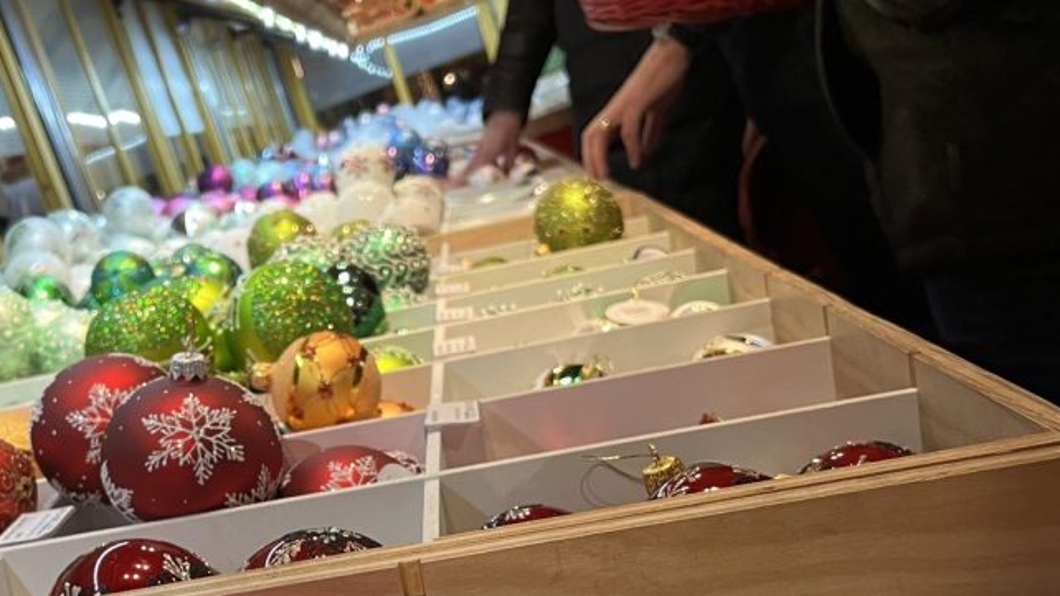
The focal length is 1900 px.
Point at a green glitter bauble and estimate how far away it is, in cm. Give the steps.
Pixel: (151, 324)
Edges: (86, 331), (205, 317)
Apparent size = √((205 − 86)² + (331 − 317)²) = 120 px
Real size ≈ 8.3 cm
Distance from the camera = focal length × real size / apparent size = 1900 × 8.3 / 120 = 131.4 cm
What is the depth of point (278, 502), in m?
0.971
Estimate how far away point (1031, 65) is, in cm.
78.6
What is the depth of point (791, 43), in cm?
150.9
